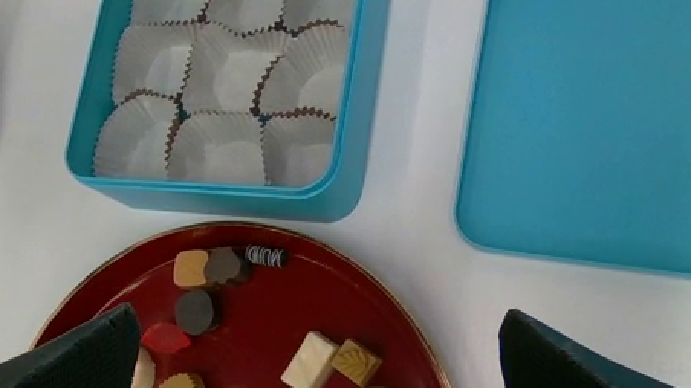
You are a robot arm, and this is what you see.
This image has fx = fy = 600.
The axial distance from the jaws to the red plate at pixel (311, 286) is 13.9cm.
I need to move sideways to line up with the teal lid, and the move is 18.4cm right.
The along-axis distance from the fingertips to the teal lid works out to 19.6cm.
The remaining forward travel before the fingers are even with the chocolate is 9.1cm.
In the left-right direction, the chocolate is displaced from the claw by 0.8cm left.
